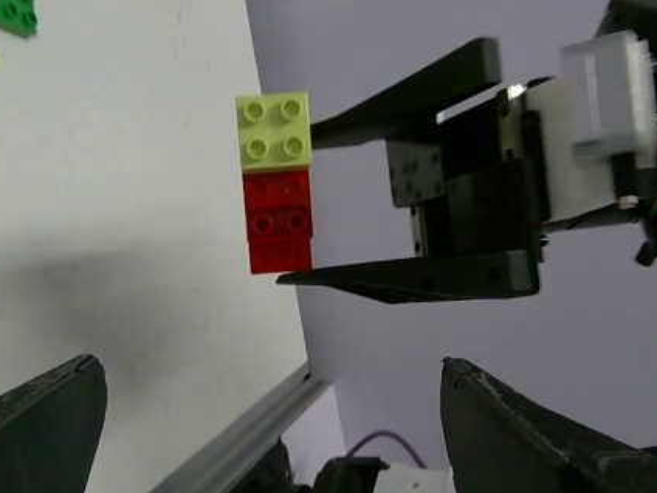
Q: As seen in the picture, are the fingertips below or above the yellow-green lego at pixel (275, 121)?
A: In the picture, the fingertips are below the yellow-green lego at pixel (275, 121).
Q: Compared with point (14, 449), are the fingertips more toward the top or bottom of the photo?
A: The fingertips are closer to the top edge than point (14, 449).
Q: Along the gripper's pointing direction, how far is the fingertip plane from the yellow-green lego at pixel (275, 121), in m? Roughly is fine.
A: That'd be 0.14 meters.
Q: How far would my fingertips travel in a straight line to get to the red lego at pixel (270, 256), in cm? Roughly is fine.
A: I estimate 15 centimeters.
